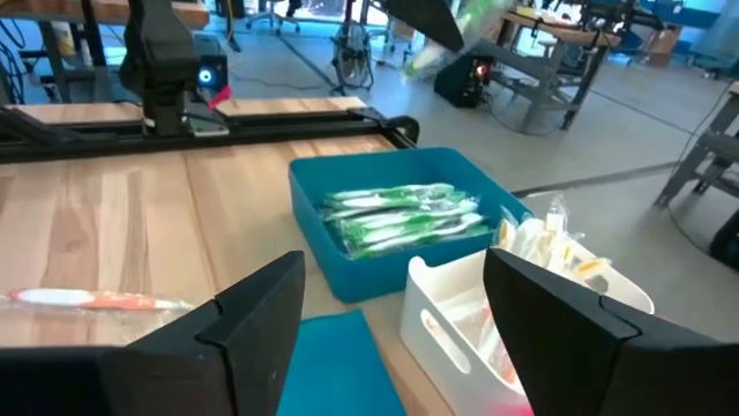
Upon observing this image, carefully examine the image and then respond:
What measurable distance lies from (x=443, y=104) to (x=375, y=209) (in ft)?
10.469

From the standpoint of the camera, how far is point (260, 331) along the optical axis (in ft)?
0.241

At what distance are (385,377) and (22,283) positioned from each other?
33.2 cm

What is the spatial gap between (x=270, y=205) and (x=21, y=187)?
0.935 feet

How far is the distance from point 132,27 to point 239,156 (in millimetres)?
207

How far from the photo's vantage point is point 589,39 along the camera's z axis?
287.9 centimetres

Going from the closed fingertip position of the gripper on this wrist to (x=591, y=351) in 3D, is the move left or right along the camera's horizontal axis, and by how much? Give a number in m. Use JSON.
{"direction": "right", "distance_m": 0.028}

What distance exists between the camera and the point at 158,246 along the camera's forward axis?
396mm

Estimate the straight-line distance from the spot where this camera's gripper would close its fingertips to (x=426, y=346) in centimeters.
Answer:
22.9

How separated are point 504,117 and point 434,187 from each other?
316.8 centimetres

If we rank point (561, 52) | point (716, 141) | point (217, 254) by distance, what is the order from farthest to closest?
1. point (561, 52)
2. point (716, 141)
3. point (217, 254)

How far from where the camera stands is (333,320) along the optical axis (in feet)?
1.160

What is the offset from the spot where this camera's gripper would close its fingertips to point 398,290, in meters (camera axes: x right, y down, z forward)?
(0.022, 0.071, 0.286)

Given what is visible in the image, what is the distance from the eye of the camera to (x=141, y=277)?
361 mm

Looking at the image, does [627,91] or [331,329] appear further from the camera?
[627,91]

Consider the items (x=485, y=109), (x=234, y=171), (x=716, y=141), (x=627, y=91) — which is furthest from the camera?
(x=627, y=91)

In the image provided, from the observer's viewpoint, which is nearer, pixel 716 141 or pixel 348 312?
pixel 348 312

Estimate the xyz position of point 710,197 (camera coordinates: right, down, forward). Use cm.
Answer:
(247.0, -5.5, 268.3)

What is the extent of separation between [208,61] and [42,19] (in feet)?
2.875

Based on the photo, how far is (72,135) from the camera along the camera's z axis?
500mm

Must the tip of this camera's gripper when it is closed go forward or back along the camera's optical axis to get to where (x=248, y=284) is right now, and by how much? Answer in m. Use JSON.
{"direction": "back", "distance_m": 0.027}

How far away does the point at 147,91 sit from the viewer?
0.508 metres

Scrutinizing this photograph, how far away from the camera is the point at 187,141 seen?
56.0 cm

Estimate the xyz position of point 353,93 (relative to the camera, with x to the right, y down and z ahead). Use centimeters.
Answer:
(-11.7, -97.3, 328.6)

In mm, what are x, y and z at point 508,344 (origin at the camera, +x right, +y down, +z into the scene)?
(35, 35, 94)

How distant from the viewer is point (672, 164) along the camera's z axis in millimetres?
3149

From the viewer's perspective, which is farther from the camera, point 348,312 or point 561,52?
point 561,52
